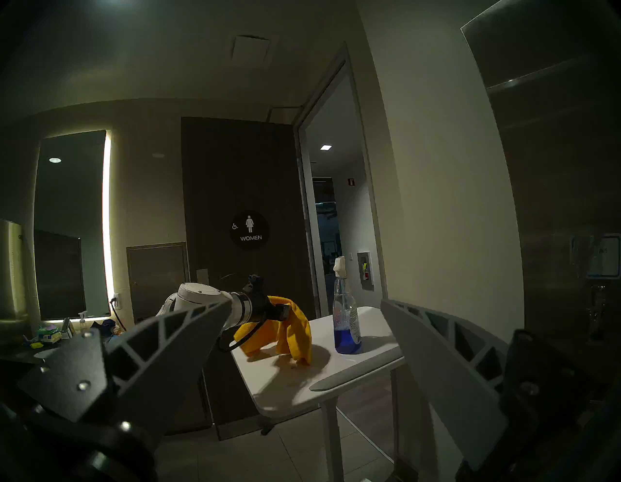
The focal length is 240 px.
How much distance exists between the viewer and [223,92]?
5.965 feet

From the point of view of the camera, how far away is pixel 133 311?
1555mm

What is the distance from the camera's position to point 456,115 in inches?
16.97

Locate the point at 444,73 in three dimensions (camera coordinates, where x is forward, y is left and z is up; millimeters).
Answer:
(434, -293, 349)

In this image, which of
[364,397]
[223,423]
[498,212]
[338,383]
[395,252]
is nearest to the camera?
[498,212]

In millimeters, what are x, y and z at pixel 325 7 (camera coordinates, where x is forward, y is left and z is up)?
(1168, -113, 1369)

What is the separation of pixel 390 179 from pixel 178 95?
1.829 metres

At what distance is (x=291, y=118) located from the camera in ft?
6.492

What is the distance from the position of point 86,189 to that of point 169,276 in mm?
973

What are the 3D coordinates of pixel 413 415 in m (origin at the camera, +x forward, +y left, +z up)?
(0.892, -0.460, -0.759)

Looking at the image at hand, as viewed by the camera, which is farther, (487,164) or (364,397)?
(364,397)

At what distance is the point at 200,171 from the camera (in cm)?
164.1

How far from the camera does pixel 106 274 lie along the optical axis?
1.489 meters

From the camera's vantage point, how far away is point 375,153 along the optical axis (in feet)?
3.557

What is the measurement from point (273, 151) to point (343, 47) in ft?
3.047

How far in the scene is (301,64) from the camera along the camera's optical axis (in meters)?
1.646

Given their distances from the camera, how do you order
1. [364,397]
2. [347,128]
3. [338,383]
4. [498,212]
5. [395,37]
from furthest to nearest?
[347,128] > [364,397] > [395,37] > [338,383] > [498,212]

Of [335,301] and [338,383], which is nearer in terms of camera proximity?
[338,383]

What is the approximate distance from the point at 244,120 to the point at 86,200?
1.404 m

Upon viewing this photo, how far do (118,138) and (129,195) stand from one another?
0.477 meters

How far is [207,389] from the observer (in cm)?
152.6

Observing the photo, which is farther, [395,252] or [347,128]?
[347,128]

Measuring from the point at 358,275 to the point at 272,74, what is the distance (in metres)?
3.192
